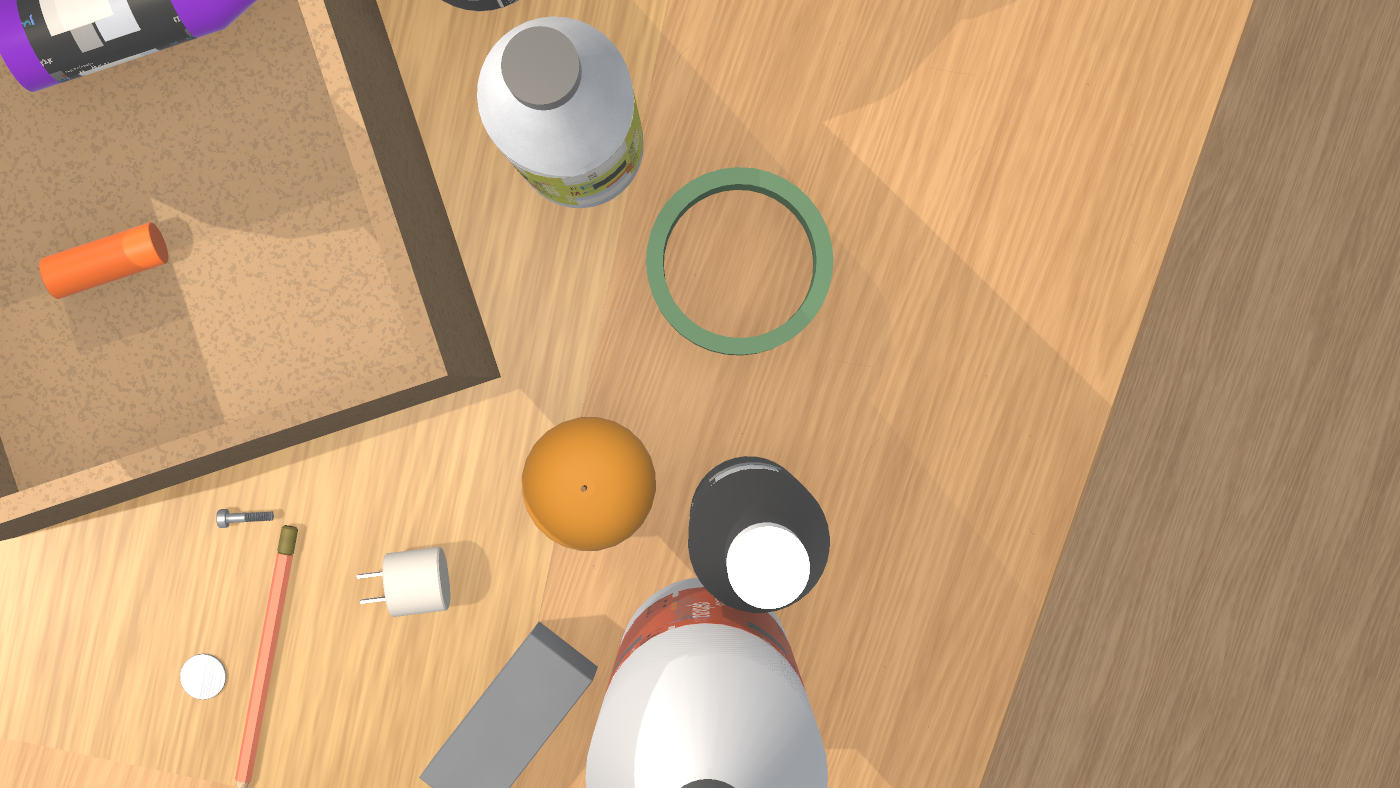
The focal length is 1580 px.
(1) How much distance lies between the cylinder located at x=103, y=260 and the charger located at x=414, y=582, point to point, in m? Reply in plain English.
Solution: Approximately 0.221 m.
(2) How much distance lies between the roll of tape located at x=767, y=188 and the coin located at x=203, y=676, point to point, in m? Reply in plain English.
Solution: Approximately 0.377 m.
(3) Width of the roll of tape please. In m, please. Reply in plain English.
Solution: Best guess: 0.092 m.
